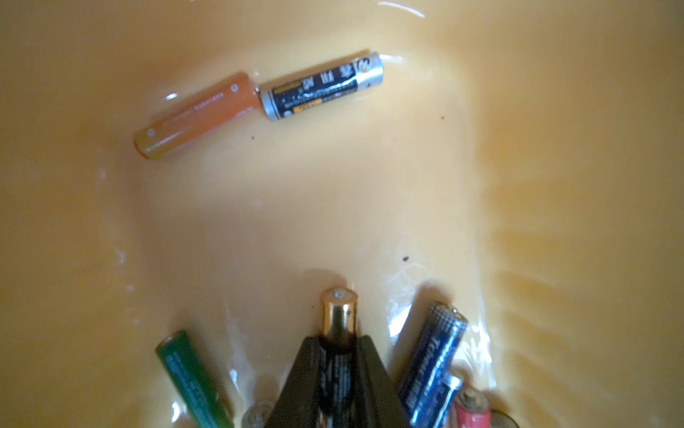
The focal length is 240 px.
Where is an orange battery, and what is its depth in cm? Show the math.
Position in the image: (229, 100)
Opposite edges: (135, 146), (255, 87)
Size in pixels = sqrt((255 - 135)^2 + (146 - 87)^2) = 134 px
Actual size: about 4.4 cm
Depth = focal length * actual size / size in pixels = 240 * 4.4 / 134 = 7.9 cm
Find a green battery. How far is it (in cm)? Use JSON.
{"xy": [181, 363], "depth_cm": 9.1}
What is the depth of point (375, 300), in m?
0.097
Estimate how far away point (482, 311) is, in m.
0.100
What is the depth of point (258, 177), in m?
0.090
